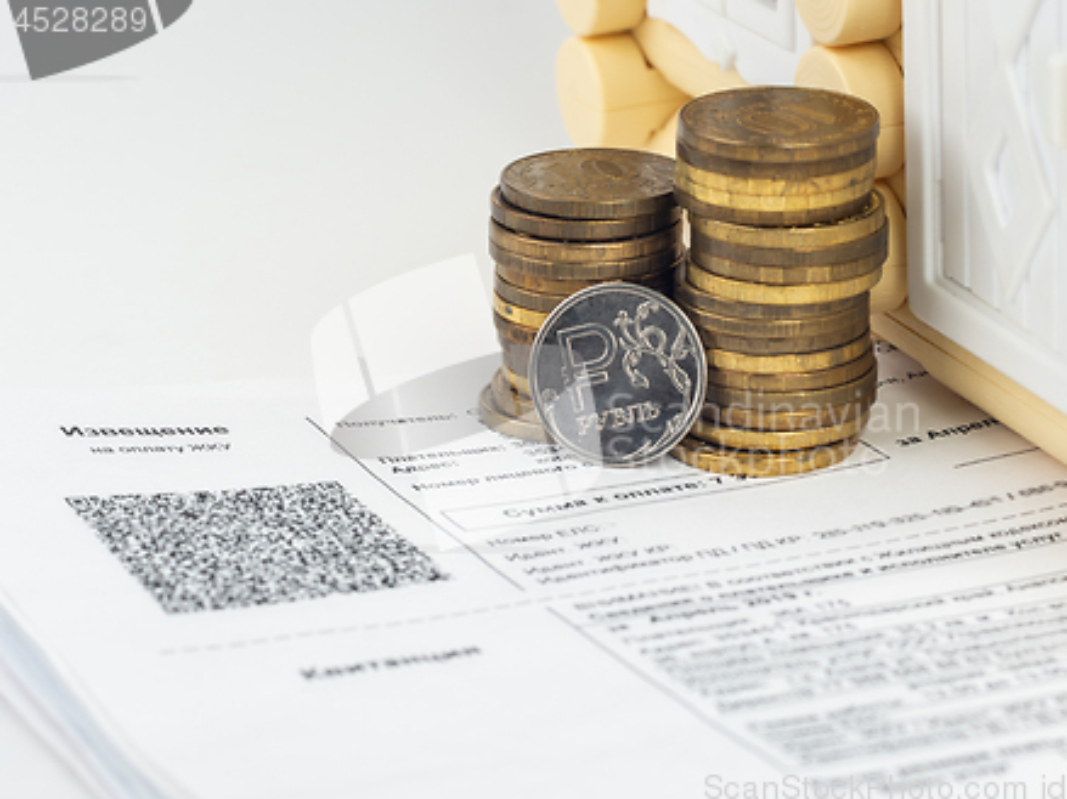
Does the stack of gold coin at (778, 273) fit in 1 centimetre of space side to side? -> nope
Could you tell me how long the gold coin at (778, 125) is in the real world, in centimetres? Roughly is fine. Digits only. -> 2
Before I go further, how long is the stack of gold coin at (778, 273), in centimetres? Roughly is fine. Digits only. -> 4
